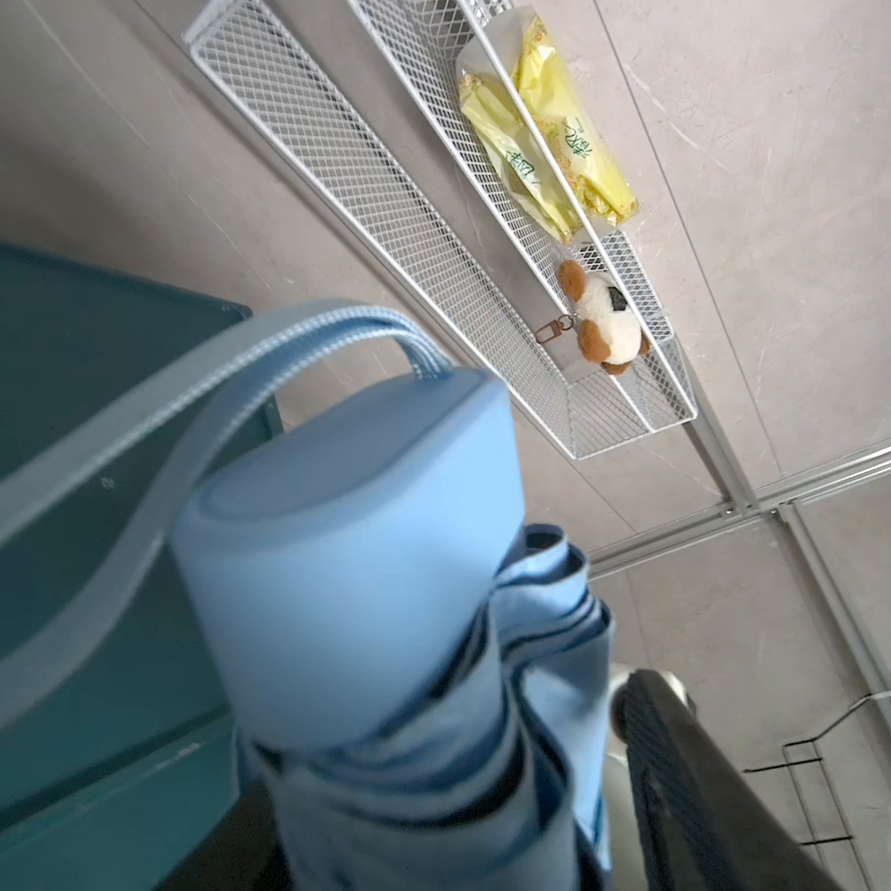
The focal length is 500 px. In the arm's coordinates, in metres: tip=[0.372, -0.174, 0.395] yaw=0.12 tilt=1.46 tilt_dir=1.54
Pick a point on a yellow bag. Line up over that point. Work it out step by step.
Yellow bag: pixel (578, 137)
Going straight down, the gripper lands at: (51, 862)
Error right in the picture ≈ -0.008 m (measured parallel to the ground, though from here the point appears right of the landing spot)
Error up in the picture ≈ 0.287 m
Picture right, in the arm's axes = (cos(yaw), sin(yaw)) = (cos(0.12), sin(0.12)) = (0.993, 0.120)
Picture up, in the arm's axes = (-sin(yaw), cos(yaw)) = (-0.120, 0.993)
Move = error right · picture right + error up · picture up = -0.008 · (0.993, 0.120) + 0.287 · (-0.120, 0.993) = (-0.042, 0.284) m
Goal = tip + move = (0.372, -0.174) + (-0.042, 0.284) = (0.330, 0.110) m
Length of the move = √((-0.042)² + 0.284²) = 0.287 m
Already lined up (within 0.02 m)? 0.287 ≥ 0.02, so no
